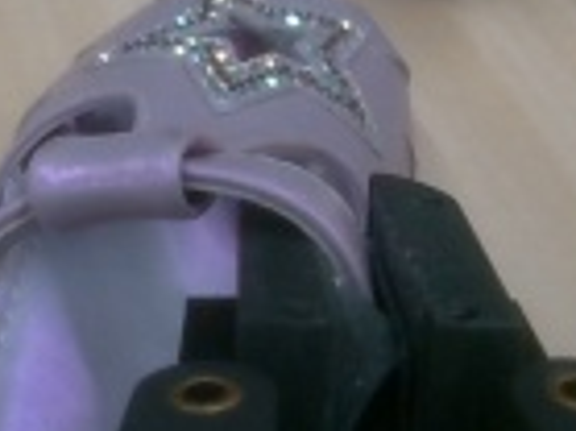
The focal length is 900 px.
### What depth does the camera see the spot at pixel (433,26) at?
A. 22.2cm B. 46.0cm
A

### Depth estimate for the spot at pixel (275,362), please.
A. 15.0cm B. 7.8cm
B

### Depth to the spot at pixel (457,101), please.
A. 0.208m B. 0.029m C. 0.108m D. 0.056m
A

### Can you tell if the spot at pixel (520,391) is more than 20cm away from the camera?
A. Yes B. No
B

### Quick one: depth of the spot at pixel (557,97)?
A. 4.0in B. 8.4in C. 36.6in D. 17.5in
B

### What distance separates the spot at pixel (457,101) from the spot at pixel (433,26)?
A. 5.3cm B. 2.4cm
B

